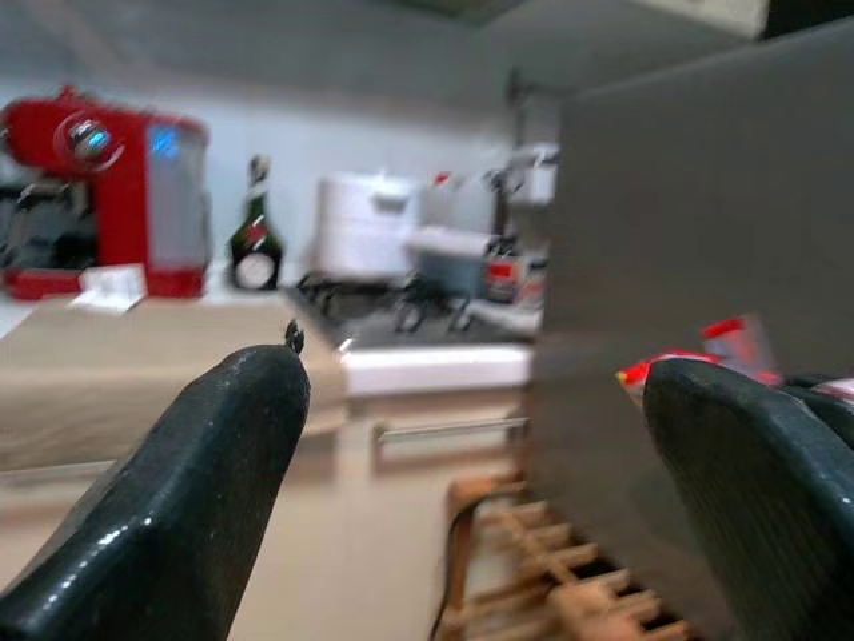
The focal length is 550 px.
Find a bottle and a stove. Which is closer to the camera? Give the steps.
Bottle: pixel (256, 247), depth ≈ 96.4 cm
Stove: pixel (414, 313), depth ≈ 84.2 cm
Depths: 84.2 < 96.4
Answer: stove
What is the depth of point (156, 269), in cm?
81.9
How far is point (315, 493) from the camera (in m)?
0.627
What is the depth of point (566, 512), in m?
0.626
